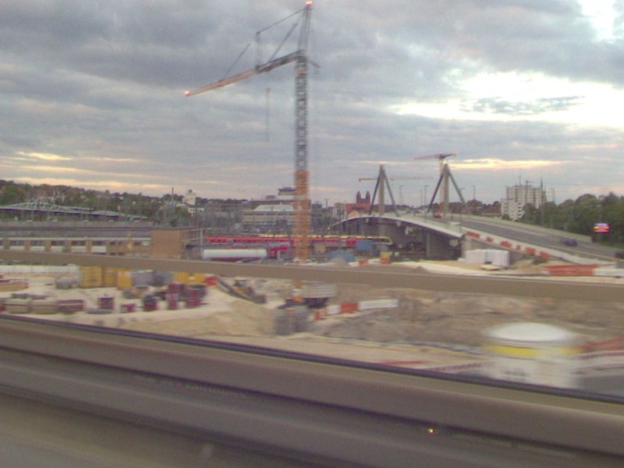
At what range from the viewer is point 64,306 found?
65514mm

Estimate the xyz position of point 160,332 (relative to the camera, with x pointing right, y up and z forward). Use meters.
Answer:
(-12.68, -7.91, 61.28)

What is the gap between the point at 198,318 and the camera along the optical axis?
64.0m

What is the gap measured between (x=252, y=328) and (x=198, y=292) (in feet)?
22.2

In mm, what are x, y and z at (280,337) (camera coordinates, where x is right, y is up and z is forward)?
(-2787, -8384, 62225)

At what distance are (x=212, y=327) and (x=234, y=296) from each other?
16.1m

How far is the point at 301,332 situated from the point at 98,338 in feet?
55.7

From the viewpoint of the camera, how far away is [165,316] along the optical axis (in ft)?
206

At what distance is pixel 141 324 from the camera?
61409mm

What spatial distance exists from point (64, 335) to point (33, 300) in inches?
267

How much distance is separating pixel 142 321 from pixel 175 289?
18.4ft

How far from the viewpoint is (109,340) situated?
5846cm

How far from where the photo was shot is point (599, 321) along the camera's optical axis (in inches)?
3155

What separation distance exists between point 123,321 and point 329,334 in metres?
17.4

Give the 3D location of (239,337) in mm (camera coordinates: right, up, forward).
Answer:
(-6071, -8236, 60816)

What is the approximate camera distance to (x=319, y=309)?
80513 mm

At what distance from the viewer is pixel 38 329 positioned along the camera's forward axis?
6081 cm

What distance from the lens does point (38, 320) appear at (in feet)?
202
